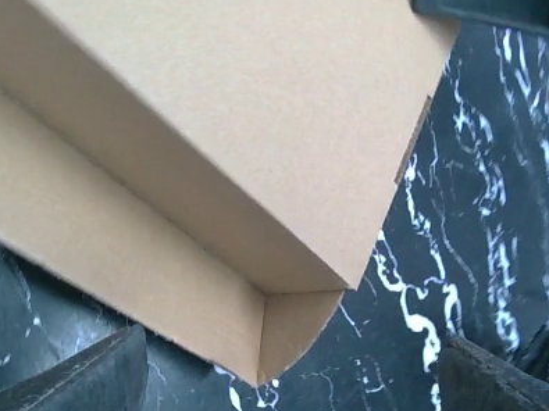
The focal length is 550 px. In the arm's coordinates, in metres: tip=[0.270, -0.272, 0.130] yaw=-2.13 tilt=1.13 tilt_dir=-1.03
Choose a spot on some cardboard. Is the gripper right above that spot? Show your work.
Cardboard: pixel (174, 118)
Where the gripper would land: (108, 331)
Gap right in the image ≈ -0.008 m, after correcting for the viewing angle (in raw pixels, the point is right of the landing spot)
Gap up in the image ≈ 0.074 m
Image right, in the arm's axes = (cos(yaw), sin(yaw)) = (cos(-2.13), sin(-2.13)) = (-0.531, -0.848)
Image up, in the arm's axes = (-sin(yaw), cos(yaw)) = (0.848, -0.531)
Move = gap right × image right + gap up × image up = -0.008 × (-0.531, -0.848) + 0.074 × (0.848, -0.531) = (0.067, -0.033) m
Goal = tip + move = (0.270, -0.272) + (0.067, -0.033) = (0.337, -0.305) m
Distance to move = √(0.067² + (-0.033)²) = 0.075 m
Lined up (within 0.02 m)? 0.075 ≥ 0.02, so no
